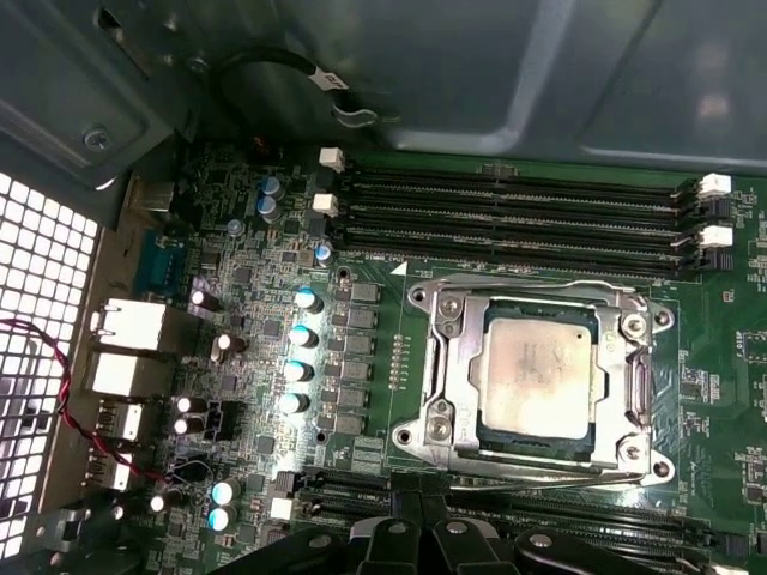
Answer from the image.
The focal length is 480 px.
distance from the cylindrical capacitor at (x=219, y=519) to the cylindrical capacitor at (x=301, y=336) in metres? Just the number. 0.074
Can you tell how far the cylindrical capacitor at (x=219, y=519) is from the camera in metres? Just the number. 0.174
